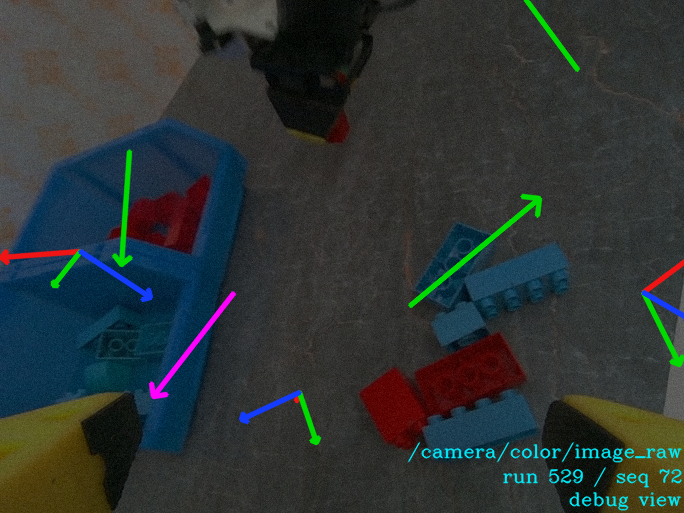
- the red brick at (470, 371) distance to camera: 27 centimetres
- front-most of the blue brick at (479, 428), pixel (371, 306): The blue brick at (479, 428)
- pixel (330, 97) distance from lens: 31 centimetres
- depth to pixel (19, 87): 55 centimetres
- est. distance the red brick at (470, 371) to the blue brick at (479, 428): 4 centimetres
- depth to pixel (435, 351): 31 centimetres
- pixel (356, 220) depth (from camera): 40 centimetres
